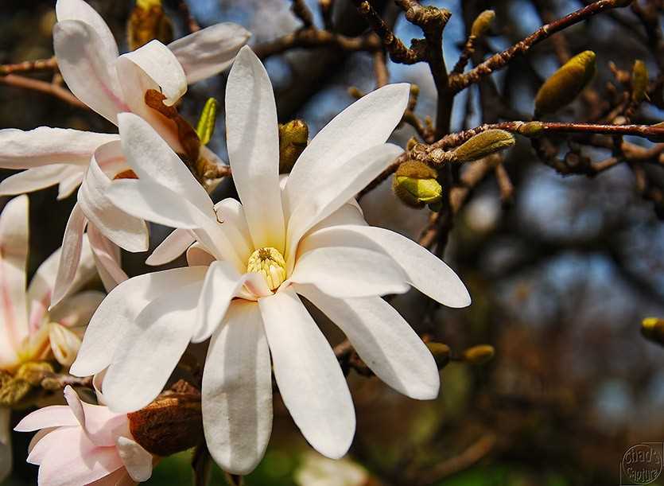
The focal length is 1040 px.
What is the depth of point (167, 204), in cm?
23.3
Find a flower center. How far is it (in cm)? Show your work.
Location: (268, 266)
Edge pixels: (254, 251), (282, 282)
Apparent size = √((282 - 254)² + (282 - 251)²) = 42 px
Actual size ≈ 1.0 cm
Depth = focal length · actual size / apparent size = 1040 · 1.0 / 42 = 24.8 cm
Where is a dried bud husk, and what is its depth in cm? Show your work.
Location: (168, 422)
Edge pixels: (133, 439), (199, 407)
Apparent size = √((199 - 133)² + (439 - 407)²) = 73 px
Actual size ≈ 1.9 cm
Depth = focal length · actual size / apparent size = 1040 · 1.9 / 73 = 27.1 cm
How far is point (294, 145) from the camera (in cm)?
26.7
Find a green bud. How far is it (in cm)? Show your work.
Location: (565, 83)
Edge pixels: (535, 114), (594, 55)
Apparent size = √((594 - 535)² + (114 - 55)²) = 83 px
Actual size ≈ 2.3 cm
Depth = focal length · actual size / apparent size = 1040 · 2.3 / 83 = 28.8 cm
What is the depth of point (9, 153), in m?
0.27
